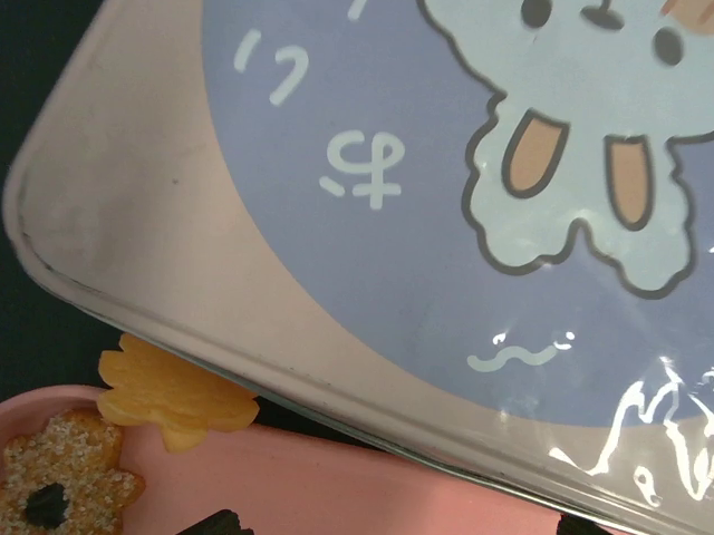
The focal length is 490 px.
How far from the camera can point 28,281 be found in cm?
15.2

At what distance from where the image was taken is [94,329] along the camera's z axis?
0.490 ft

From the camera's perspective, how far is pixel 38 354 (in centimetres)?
14.8

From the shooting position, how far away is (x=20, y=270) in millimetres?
152

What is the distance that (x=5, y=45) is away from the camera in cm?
16.2

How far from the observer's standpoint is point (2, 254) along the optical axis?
152 mm

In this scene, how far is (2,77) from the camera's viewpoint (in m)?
0.160

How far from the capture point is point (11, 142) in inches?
6.19
